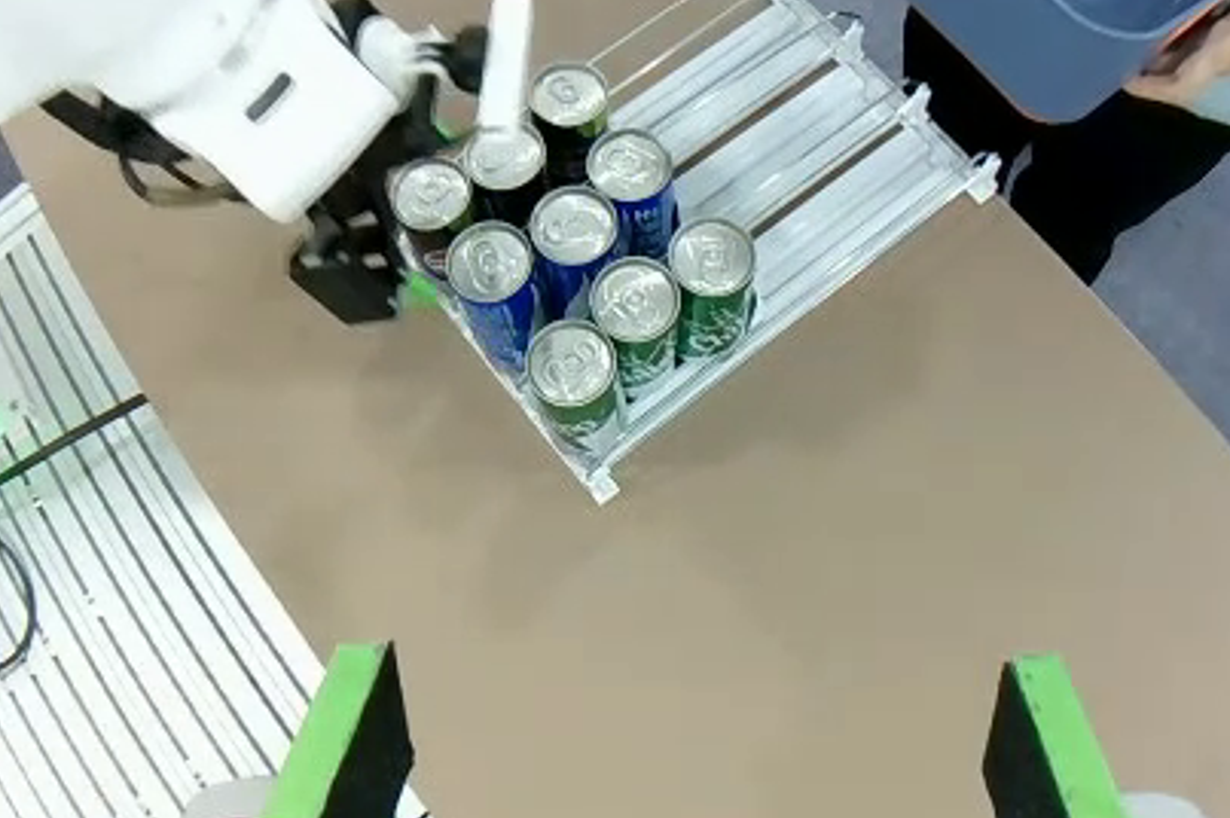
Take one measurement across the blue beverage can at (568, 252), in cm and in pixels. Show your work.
Actual size ≈ 4.8 cm
Edges: (537, 259), (618, 241)
Size in the image = √((618 - 537)² + (259 - 241)²) = 83 px
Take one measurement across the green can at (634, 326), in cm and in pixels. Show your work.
Actual size ≈ 4.4 cm
Edges: (610, 337), (680, 306)
Size in the image = √((680 - 610)² + (337 - 306)²) = 77 px
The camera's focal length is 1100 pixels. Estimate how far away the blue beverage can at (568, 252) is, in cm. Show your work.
Depth = focal length · actual size / size in the image = 1100 · 4.8 / 83 = 63.6 cm
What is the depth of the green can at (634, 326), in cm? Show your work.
Depth = focal length · actual size / size in the image = 1100 · 4.4 / 77 = 62.9 cm
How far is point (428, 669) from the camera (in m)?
0.701
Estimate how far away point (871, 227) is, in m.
0.789
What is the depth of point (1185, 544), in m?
0.719
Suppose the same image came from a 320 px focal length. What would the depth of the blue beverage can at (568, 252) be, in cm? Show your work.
Depth = focal length · actual size / size in the image = 320 · 4.8 / 83 = 18.5 cm
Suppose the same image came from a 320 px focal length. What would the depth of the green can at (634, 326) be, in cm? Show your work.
Depth = focal length · actual size / size in the image = 320 · 4.4 / 77 = 18.3 cm
